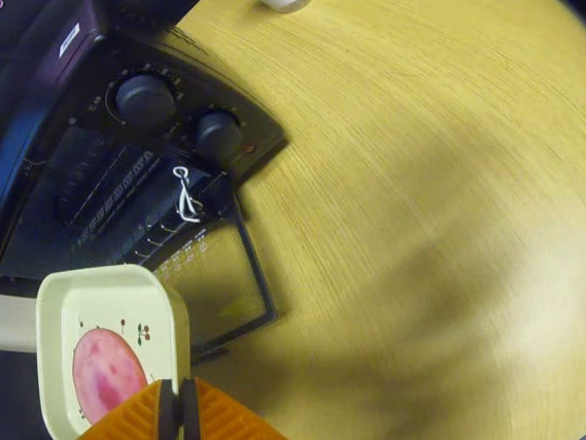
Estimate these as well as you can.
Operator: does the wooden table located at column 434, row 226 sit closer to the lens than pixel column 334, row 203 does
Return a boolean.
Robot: True
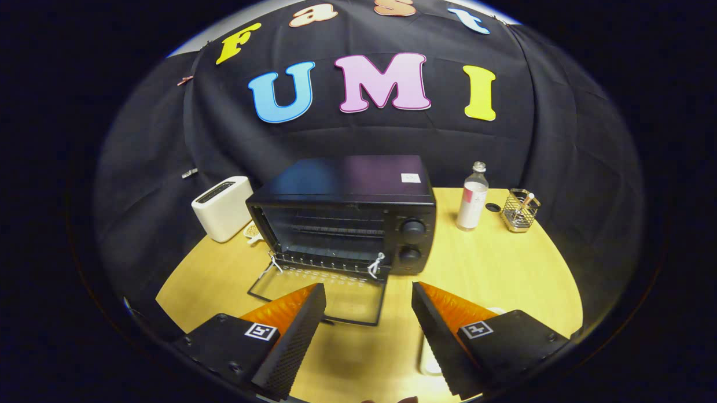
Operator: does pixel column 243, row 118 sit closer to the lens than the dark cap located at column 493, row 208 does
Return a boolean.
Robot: False
